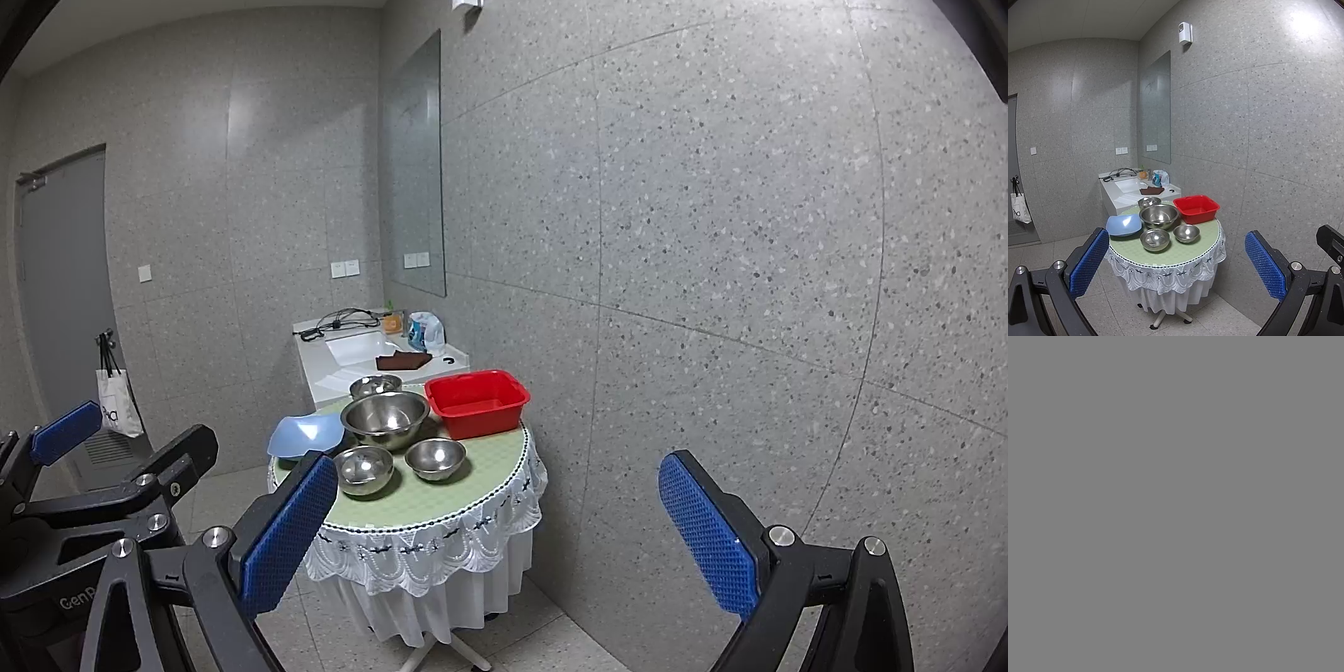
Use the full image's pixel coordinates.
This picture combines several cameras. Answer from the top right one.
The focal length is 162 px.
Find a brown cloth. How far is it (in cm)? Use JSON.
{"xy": [1151, 191], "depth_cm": 150.9}
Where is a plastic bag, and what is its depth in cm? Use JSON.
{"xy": [1161, 178], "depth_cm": 158.3}
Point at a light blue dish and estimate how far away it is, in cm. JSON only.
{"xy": [1124, 224], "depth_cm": 74.5}
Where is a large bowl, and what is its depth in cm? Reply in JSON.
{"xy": [1159, 217], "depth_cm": 86.0}
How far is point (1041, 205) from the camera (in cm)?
165.4
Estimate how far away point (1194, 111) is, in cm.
113.9
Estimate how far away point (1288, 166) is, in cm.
64.7
